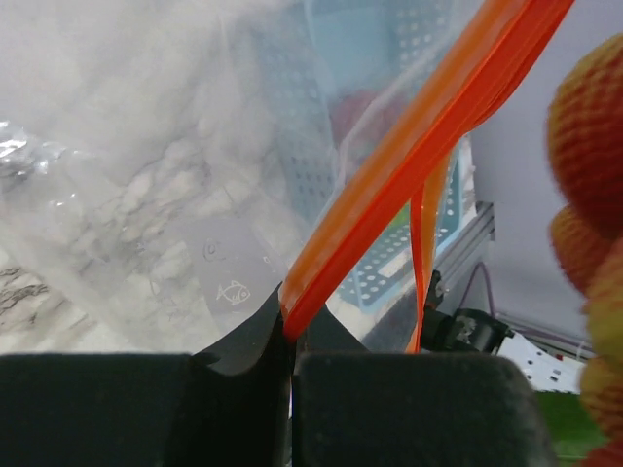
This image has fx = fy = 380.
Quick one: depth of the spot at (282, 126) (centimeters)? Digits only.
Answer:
35.0
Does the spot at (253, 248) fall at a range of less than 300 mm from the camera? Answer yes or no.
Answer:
no
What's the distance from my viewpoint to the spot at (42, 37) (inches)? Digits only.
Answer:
9.2
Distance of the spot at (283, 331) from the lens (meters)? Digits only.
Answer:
0.094
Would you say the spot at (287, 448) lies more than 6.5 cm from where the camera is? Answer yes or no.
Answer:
yes
